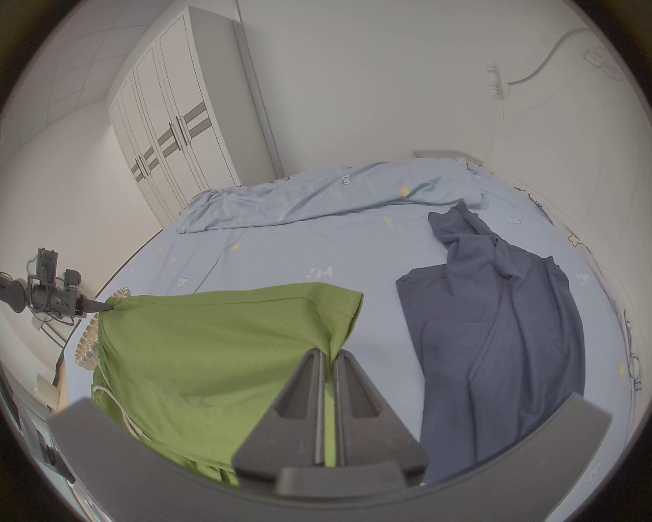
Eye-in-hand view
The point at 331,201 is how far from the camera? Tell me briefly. Seen from the camera, the point at 331,201 lies at a depth of 0.514 metres.
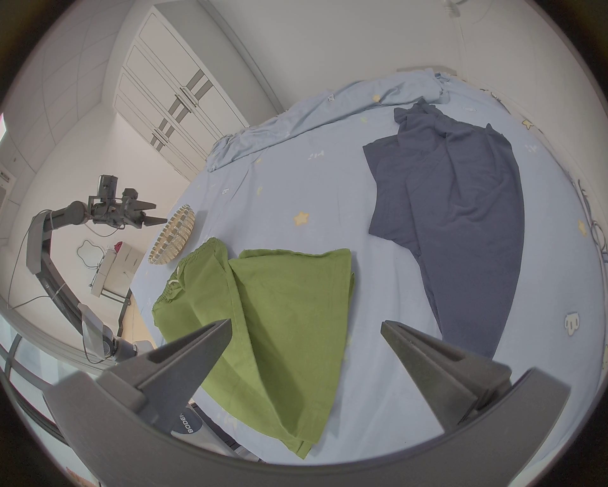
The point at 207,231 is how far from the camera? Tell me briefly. Seen from the camera, the point at 207,231 lies at a depth of 0.501 metres.
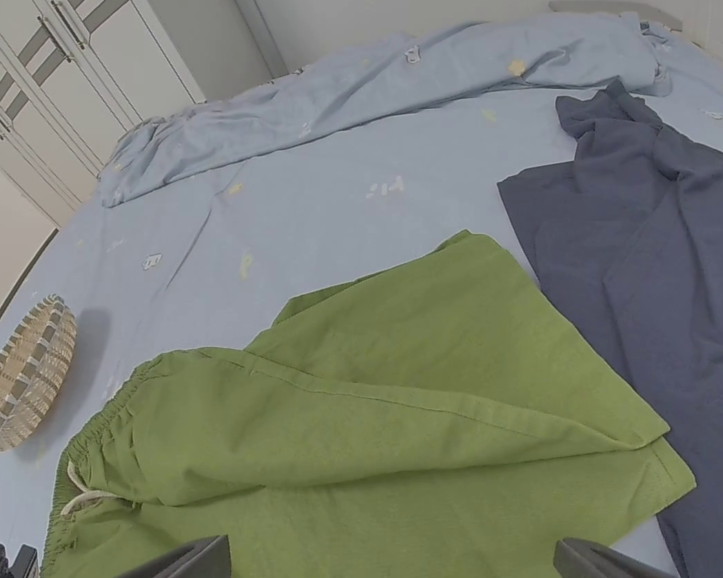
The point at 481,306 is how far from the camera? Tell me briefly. Seen from the camera, the point at 481,306 lies at a depth of 0.277 metres.
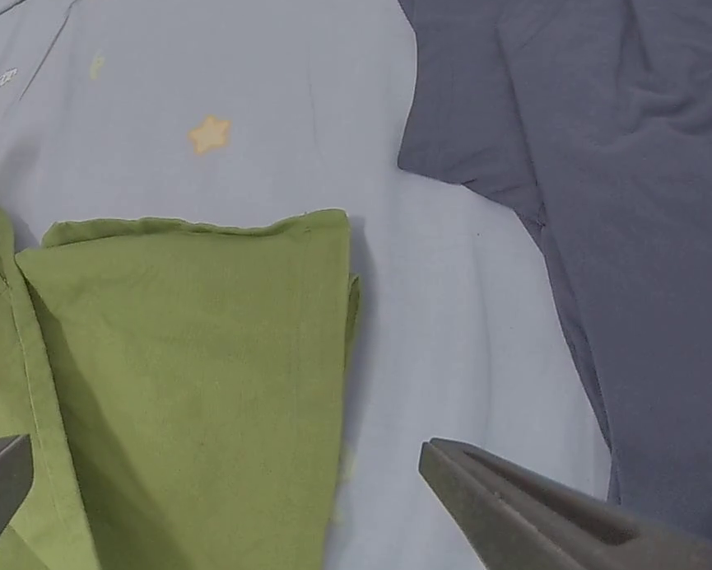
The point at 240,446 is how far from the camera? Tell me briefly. Seen from the camera, the point at 240,446 lies at a depth of 0.194 metres.
